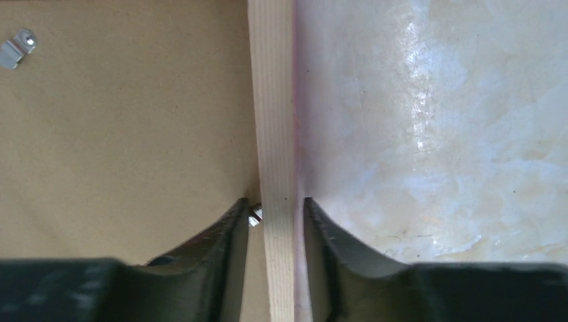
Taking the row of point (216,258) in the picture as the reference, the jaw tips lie above it.
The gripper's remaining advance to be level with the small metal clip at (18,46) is 5 centimetres.
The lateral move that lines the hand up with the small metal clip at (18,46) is 12 centimetres left.
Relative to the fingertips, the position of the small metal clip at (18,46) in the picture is higher.
